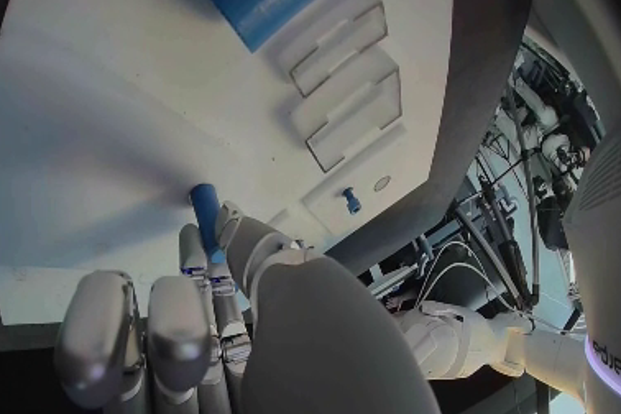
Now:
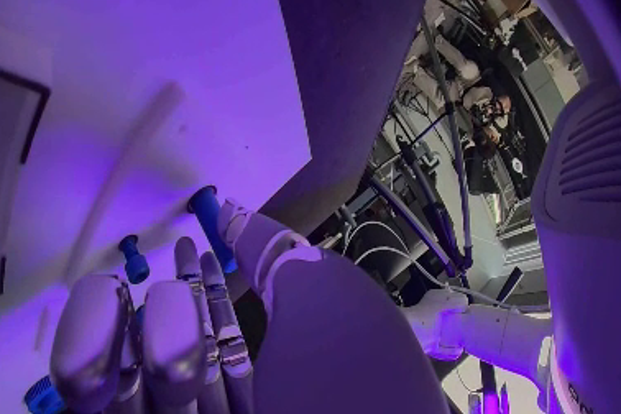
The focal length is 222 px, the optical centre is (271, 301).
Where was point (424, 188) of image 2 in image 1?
[501, 227]
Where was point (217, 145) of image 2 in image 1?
[398, 158]
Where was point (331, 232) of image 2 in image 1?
[407, 261]
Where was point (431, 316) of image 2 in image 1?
[498, 334]
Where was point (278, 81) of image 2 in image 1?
[430, 132]
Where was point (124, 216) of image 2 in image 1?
[354, 177]
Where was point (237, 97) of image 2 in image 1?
[414, 137]
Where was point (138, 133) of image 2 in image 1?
[383, 139]
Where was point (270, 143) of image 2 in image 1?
[414, 165]
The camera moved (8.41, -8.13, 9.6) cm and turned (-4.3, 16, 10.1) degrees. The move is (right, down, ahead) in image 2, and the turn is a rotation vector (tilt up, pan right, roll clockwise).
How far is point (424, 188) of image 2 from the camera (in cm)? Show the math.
Same point in image 1: (501, 227)
Lens distortion: too large to triangulate
Depth: about 51.7 cm
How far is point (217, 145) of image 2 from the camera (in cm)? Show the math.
Same point in image 1: (398, 158)
Lens distortion: too large to triangulate
Depth: about 11.3 cm
